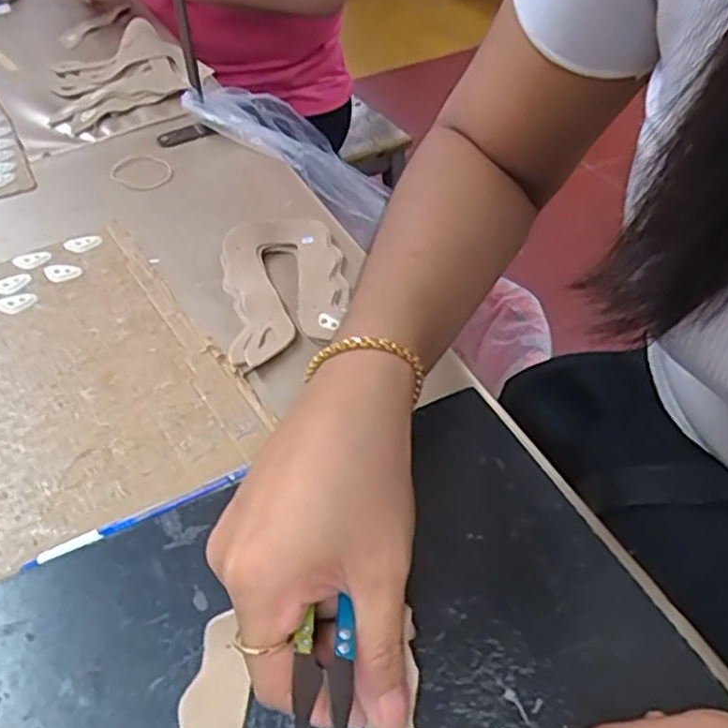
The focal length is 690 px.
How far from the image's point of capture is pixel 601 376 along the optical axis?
16.45 inches

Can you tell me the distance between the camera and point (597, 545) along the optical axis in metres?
0.30

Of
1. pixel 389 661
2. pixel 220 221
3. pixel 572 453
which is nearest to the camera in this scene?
pixel 389 661

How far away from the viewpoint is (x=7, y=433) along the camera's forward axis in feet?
1.18

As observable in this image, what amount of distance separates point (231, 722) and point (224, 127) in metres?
0.45

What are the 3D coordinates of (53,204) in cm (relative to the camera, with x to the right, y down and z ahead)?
(-23.7, -12.1, 50.6)

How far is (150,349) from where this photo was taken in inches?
15.87

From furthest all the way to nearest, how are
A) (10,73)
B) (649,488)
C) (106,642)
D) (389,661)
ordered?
(10,73) > (649,488) > (106,642) > (389,661)

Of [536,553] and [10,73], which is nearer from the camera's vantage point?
[536,553]

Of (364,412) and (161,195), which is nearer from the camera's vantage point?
(364,412)

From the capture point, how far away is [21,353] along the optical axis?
15.80 inches

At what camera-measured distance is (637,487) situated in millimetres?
366

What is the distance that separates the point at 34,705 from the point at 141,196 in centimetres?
37.3

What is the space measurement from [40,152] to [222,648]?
0.47 meters

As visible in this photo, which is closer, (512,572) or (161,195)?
(512,572)

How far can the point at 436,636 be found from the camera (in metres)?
0.28

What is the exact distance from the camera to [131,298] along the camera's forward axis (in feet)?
1.42

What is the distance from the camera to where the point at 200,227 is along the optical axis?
493mm

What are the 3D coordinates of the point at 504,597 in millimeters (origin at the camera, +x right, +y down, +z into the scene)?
(57, 96, 289)

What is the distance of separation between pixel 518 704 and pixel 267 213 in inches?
14.17

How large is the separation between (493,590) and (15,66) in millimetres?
676

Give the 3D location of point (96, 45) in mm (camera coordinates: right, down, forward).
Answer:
(-288, -342, 712)

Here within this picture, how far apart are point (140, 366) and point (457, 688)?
24.4 cm
